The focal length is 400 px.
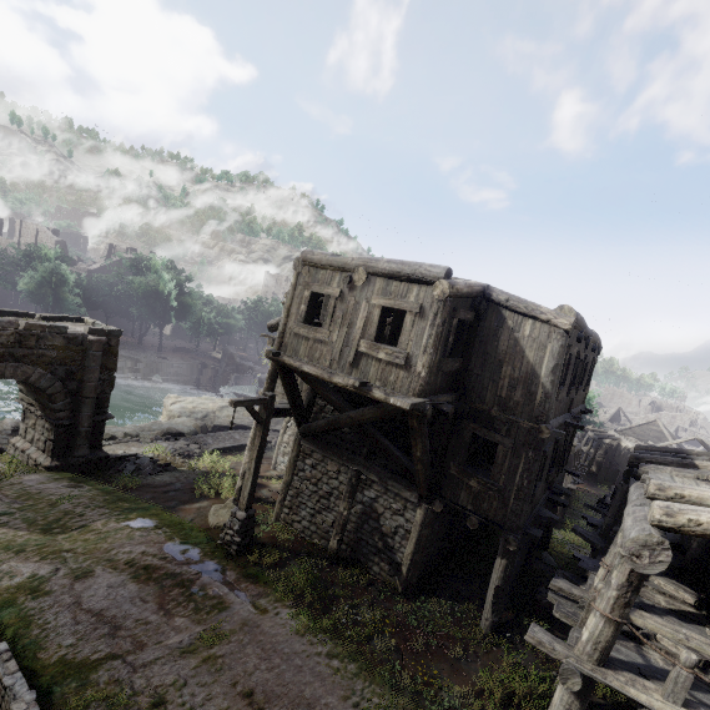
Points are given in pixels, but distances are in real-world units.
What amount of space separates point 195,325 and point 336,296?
5689 cm

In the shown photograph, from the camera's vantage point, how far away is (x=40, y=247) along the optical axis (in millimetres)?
48321

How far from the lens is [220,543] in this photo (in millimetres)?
11614

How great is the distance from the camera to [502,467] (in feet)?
32.7

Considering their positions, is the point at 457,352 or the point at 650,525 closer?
the point at 650,525

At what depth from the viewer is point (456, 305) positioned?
374 inches

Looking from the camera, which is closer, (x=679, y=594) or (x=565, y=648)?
(x=565, y=648)

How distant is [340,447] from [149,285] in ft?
164

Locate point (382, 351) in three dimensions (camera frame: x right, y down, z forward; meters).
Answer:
(0.66, -0.08, 9.48)

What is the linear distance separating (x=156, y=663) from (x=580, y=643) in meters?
7.40

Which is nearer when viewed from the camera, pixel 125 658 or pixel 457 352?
pixel 125 658

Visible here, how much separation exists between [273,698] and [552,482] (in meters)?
10.6

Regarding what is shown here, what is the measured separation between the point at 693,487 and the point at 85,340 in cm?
1907

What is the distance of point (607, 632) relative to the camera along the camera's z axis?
19.4 ft

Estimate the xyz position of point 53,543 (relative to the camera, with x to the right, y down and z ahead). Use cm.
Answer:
(-781, 489, 1027)

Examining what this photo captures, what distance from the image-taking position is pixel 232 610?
8.86 m

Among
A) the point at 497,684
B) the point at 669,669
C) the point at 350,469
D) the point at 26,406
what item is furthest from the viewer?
the point at 26,406

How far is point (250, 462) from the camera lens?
11.5 meters

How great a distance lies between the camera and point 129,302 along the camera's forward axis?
5427 centimetres

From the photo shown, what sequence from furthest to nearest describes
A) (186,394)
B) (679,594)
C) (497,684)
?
1. (186,394)
2. (679,594)
3. (497,684)

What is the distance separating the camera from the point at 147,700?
256 inches

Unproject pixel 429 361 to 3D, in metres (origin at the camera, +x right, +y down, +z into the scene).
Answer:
(1.68, 0.15, 8.89)

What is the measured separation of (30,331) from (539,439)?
1661 centimetres
